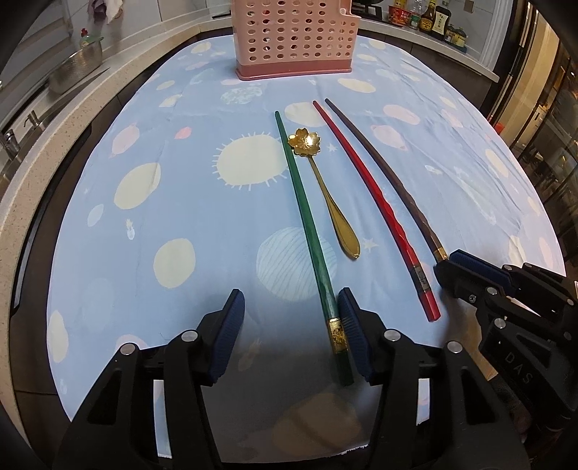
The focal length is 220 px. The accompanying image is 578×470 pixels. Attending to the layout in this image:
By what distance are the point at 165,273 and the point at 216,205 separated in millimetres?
60

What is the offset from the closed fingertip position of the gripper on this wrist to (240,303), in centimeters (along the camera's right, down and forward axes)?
(-2.6, 0.2, -1.7)

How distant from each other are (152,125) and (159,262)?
18.3 cm

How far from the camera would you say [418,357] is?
0.198ft

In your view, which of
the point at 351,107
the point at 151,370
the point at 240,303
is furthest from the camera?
the point at 351,107

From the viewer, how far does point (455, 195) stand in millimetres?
164

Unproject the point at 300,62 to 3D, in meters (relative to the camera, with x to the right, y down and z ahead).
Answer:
(0.015, -0.247, 0.249)

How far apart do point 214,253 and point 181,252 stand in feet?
0.079

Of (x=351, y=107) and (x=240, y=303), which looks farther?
(x=351, y=107)

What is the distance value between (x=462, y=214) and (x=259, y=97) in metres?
0.248

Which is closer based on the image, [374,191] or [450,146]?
[374,191]

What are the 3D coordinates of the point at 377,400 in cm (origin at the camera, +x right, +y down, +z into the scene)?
(5.0, 9.3, 9.3)

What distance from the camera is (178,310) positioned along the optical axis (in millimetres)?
117

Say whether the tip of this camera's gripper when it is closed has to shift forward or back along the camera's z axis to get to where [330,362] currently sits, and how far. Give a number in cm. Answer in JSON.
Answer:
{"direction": "back", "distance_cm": 2.5}

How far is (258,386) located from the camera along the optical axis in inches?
3.87

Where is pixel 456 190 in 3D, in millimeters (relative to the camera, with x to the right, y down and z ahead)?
(161, -42, 167)

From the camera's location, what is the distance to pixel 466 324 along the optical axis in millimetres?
110

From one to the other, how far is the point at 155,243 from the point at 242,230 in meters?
0.065

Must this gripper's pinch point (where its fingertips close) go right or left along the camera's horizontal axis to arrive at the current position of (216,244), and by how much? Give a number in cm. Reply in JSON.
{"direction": "left", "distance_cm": 4.7}

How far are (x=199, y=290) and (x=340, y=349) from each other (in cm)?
8.8

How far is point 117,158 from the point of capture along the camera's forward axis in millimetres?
181

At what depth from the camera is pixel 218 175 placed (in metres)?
0.166

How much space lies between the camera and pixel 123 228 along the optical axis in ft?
0.465

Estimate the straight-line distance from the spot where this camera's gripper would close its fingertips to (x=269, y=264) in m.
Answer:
0.020

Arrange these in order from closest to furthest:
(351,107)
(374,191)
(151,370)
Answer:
(151,370), (374,191), (351,107)

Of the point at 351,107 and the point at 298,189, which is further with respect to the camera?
the point at 351,107

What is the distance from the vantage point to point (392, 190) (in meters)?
0.161
